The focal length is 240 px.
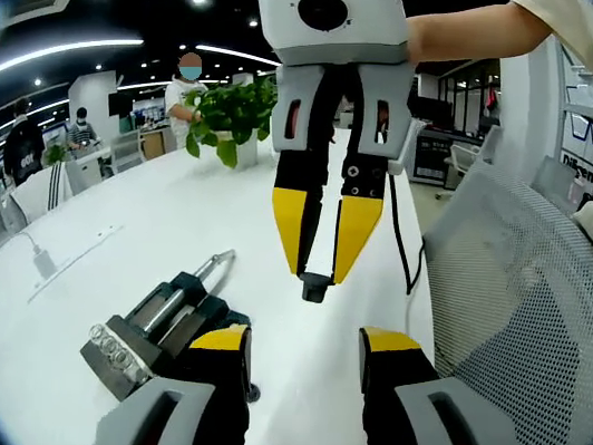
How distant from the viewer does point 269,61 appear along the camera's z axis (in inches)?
186.84

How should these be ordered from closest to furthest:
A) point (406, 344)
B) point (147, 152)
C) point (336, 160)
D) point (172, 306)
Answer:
point (406, 344) → point (172, 306) → point (336, 160) → point (147, 152)

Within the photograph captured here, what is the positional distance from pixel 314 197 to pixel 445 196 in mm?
2753

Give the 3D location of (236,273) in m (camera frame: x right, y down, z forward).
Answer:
(-0.077, 0.066, 0.293)

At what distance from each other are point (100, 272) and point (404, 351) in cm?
41.5

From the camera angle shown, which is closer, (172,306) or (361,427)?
(361,427)

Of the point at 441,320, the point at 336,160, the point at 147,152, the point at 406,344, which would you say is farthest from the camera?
the point at 147,152

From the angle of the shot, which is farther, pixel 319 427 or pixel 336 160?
pixel 336 160

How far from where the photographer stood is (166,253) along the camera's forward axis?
1.090ft

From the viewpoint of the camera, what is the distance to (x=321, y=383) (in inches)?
6.44

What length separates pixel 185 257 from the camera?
0.325m

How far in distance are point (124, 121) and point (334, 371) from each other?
182.07 inches

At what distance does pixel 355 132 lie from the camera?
12.0cm

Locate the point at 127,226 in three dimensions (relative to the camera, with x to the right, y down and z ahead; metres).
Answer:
(-0.364, 0.007, 0.415)

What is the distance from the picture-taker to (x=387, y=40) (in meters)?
0.085

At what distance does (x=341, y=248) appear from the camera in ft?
0.377

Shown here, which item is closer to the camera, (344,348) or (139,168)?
(344,348)

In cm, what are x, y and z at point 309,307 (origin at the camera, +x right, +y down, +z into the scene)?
(1.4, 9.1, 24.3)

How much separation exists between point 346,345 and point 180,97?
170.0 centimetres

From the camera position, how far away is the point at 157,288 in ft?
0.827

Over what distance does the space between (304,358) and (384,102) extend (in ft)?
0.676

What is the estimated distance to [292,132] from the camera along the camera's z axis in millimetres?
131

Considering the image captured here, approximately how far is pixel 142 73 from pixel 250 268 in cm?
631.0
